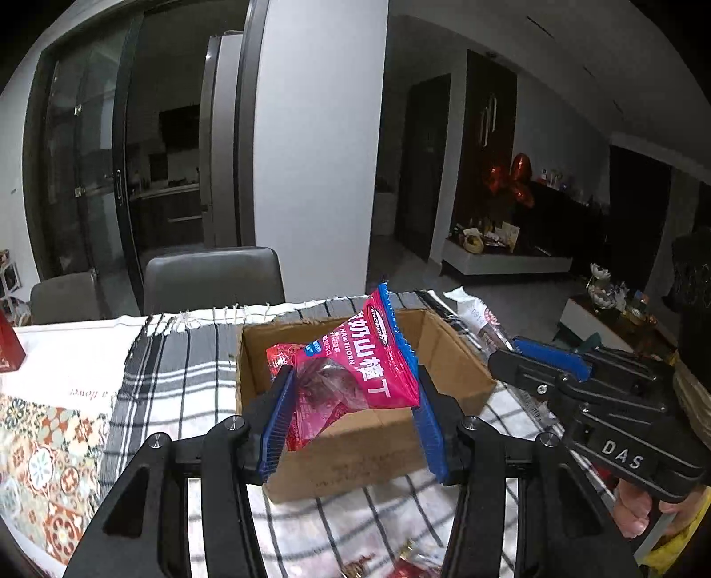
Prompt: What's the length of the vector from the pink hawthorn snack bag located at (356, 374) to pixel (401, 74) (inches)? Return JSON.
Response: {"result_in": 146.6}

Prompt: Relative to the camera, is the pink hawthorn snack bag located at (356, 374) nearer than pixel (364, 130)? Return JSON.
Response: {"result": true}

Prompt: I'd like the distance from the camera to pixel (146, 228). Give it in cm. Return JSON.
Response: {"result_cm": 254.8}

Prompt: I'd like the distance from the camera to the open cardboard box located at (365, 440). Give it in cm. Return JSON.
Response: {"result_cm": 19.3}

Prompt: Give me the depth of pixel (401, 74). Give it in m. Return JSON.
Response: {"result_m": 2.445}

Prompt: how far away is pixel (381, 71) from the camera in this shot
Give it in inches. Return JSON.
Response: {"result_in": 37.9}

